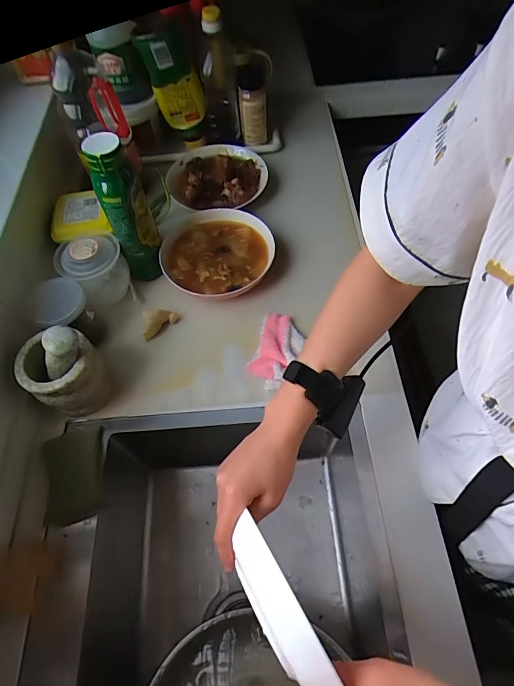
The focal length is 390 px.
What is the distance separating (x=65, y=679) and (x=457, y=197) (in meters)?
0.844

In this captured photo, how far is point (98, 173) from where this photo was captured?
0.556 meters

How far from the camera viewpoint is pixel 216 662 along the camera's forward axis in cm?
53.9

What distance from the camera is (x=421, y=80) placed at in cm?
111.5

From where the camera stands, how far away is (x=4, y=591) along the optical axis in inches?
17.85

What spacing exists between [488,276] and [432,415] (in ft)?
0.974

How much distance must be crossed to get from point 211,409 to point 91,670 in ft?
1.569

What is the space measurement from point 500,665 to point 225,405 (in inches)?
19.45

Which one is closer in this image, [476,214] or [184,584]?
[476,214]

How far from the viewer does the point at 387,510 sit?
1.711 ft

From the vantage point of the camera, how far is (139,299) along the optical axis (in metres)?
0.719

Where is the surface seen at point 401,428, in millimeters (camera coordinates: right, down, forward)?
(208, 123, 564)

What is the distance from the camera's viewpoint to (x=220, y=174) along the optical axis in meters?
0.796

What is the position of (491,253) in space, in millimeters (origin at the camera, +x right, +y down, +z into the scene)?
(150, -57, 251)

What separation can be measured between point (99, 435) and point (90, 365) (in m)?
0.123

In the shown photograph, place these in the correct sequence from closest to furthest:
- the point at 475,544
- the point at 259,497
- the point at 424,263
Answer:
the point at 424,263 < the point at 259,497 < the point at 475,544

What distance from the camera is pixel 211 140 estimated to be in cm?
88.8

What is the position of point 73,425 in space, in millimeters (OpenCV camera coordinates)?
(-283, 127, 605)

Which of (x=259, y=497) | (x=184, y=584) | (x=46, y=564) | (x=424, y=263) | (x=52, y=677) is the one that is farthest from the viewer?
(x=184, y=584)

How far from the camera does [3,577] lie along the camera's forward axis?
1.494 ft

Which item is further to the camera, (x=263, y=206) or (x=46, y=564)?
(x=263, y=206)

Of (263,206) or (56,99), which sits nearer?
(56,99)

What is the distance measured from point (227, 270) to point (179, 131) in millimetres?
410
